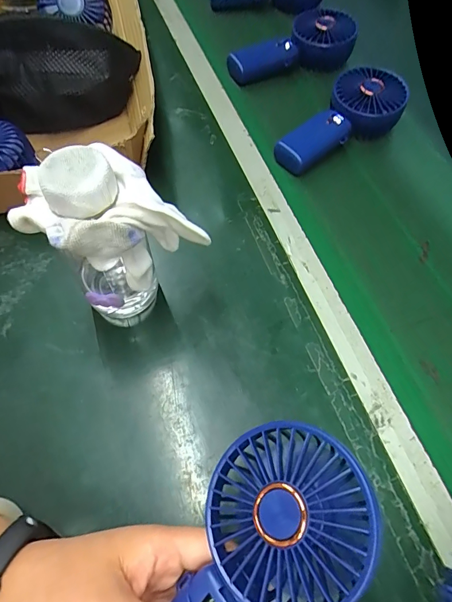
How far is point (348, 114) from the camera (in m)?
0.445
